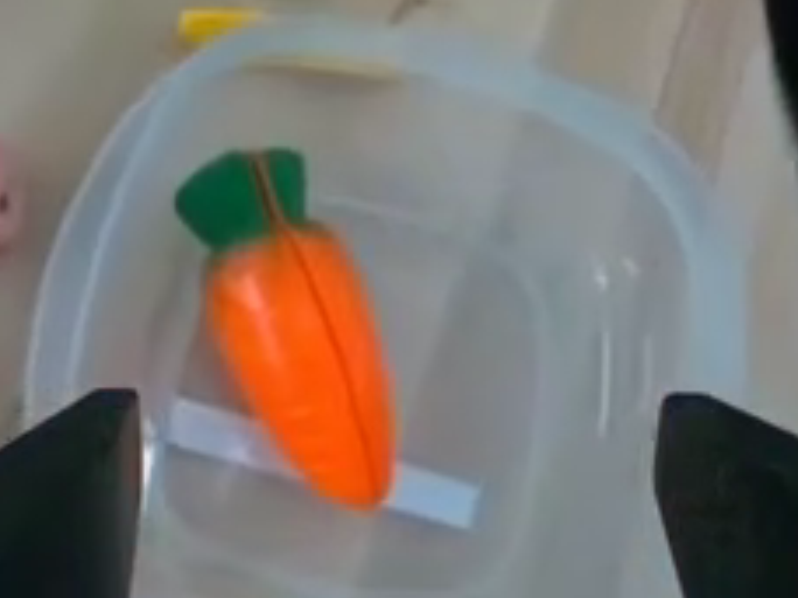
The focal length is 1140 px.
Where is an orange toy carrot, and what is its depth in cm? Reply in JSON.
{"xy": [285, 299], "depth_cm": 27.3}
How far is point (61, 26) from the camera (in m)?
0.317
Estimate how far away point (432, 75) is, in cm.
34.3
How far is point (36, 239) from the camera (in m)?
0.300
